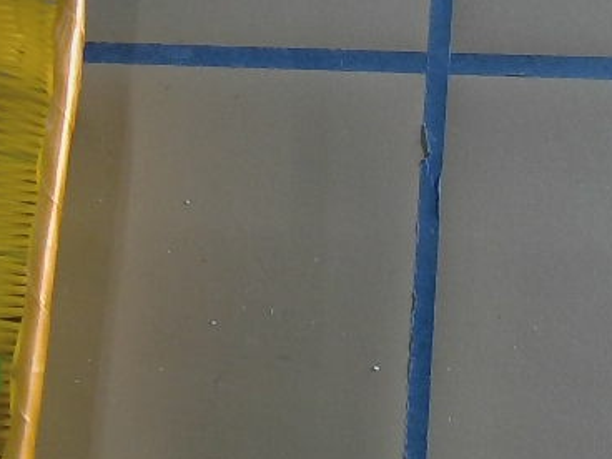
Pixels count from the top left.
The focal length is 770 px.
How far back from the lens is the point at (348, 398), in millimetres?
351 millimetres
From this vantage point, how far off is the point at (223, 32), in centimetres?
37.1 centimetres
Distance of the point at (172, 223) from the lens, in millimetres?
369 millimetres
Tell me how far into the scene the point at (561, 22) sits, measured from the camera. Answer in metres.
0.344 metres
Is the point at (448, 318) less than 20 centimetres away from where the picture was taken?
No
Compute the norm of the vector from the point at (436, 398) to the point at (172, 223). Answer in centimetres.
14.7 centimetres
